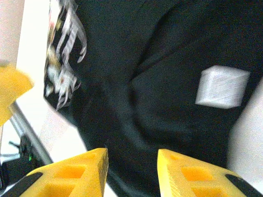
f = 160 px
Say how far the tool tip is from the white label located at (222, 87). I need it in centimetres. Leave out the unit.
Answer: 8.8
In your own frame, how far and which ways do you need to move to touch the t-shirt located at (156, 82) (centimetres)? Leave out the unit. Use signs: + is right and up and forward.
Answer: [+2.2, +1.8, +7.4]
